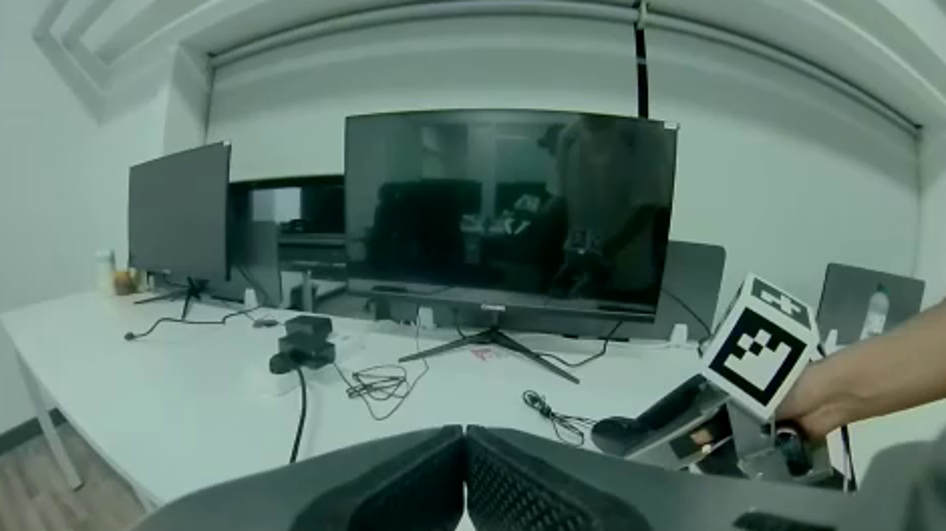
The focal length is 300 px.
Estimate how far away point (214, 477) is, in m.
0.246
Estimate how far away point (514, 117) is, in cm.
49.5
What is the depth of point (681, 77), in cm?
76.4
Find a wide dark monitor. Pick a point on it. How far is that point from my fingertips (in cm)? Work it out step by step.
Where the fingertips would meet: at (479, 412), depth ≈ 11.0 cm
Wide dark monitor: at (469, 208), depth ≈ 54.1 cm
Forward = object depth − fingertip depth = 54.1 − 11.0 = 43.1 cm
Right of the fingertips ≈ 1.3 cm
Down from the fingertips ≈ -17.1 cm
Straight-line distance = √(forward² + right² + down²) = √(43.1² + 1.3² + (-17.1)²) = 46.4 cm
